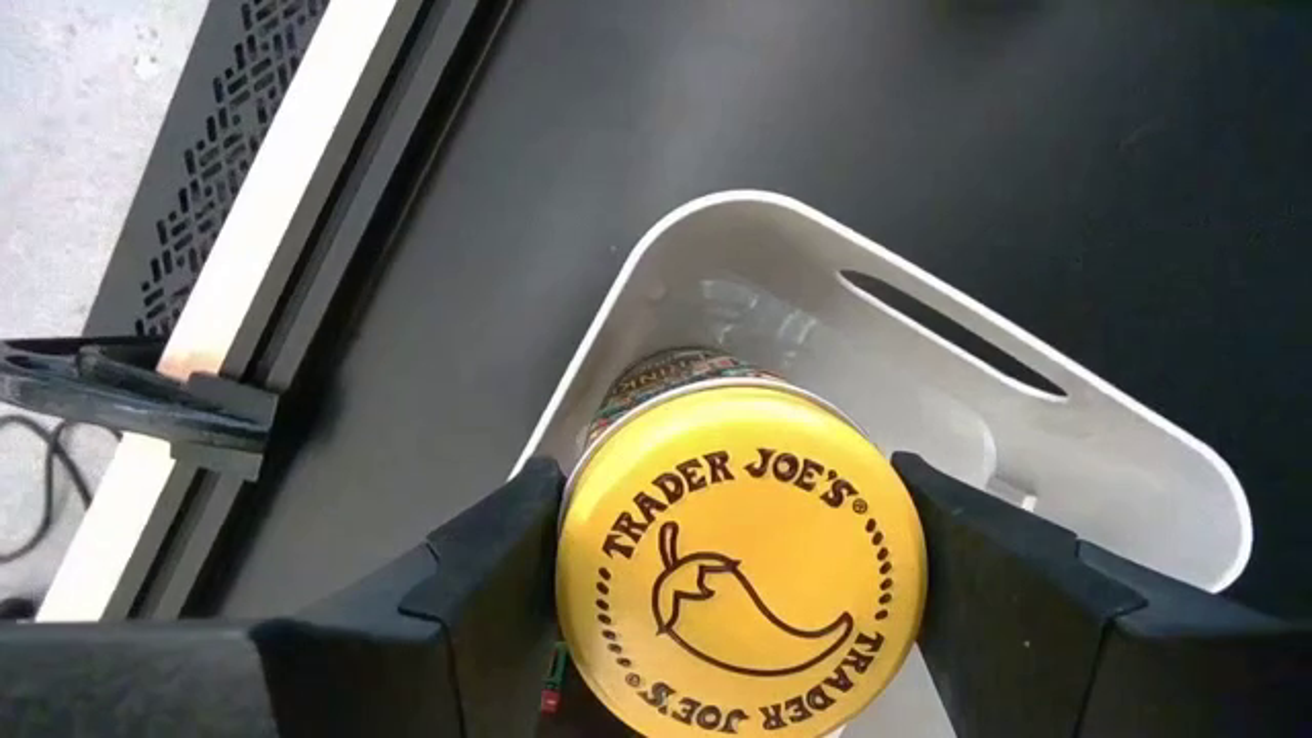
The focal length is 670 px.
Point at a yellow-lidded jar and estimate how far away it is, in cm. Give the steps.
Pixel: (741, 570)
Endpoints: (558, 544), (923, 544)
Apparent size = 923 − 558 = 365 px
Physical size ≈ 4.6 cm
Distance = focal length × physical size ÷ apparent size = 670 × 4.6 ÷ 365 = 8.4 cm
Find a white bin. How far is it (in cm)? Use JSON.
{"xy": [1149, 462], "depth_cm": 15.2}
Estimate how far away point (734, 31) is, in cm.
22.0
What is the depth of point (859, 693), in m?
0.09
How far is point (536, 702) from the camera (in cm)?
8.5
